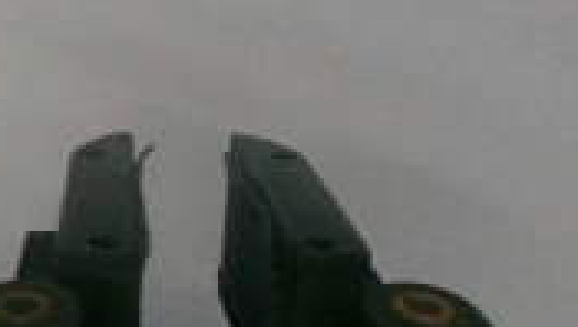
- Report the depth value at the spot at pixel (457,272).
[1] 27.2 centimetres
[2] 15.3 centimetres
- 2
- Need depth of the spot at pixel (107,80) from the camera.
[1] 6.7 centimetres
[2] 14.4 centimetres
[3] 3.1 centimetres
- 2
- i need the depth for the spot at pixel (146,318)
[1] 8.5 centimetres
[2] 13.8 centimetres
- 2
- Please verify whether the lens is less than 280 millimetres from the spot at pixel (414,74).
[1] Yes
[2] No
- 1
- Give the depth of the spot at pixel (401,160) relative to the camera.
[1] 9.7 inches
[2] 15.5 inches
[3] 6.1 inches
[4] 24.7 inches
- 3
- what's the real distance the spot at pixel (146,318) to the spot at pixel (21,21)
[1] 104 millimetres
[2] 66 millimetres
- 2
